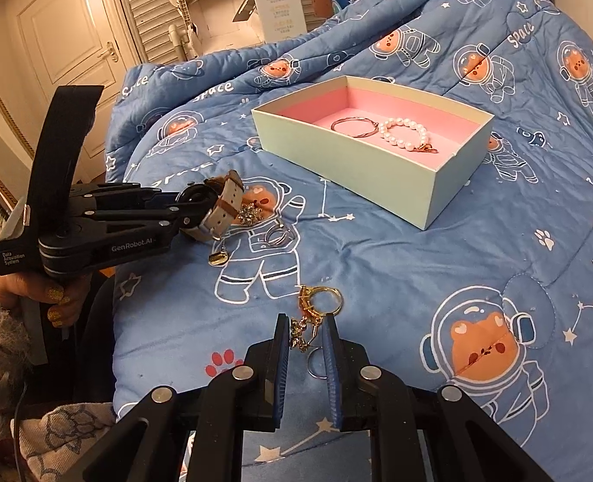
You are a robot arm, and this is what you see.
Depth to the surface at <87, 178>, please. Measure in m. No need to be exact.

approx. 1.86 m

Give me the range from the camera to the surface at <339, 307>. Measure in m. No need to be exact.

approx. 0.14 m

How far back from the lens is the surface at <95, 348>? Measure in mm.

approx. 189 mm

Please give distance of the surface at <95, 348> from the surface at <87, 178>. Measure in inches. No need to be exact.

approx. 99 in

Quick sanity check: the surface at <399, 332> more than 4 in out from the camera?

yep

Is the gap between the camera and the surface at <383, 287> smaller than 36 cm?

yep

